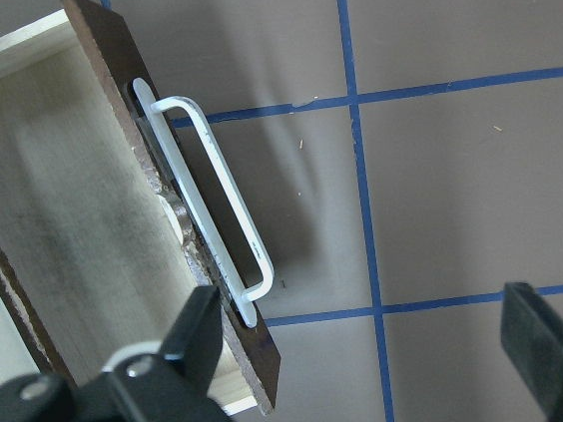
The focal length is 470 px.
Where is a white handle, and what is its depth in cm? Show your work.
Pixel: (154, 108)
Edge pixels: (167, 97), (259, 297)
Apparent span = sqrt((259 - 167)**2 + (297 - 97)**2) = 220 px
Physical span ~ 16.2 cm
Distance = focal length * physical span / apparent span = 470 * 16.2 / 220 = 34.6 cm
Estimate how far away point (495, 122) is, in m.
0.483
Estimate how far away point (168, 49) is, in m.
0.476
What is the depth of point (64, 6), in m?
0.291
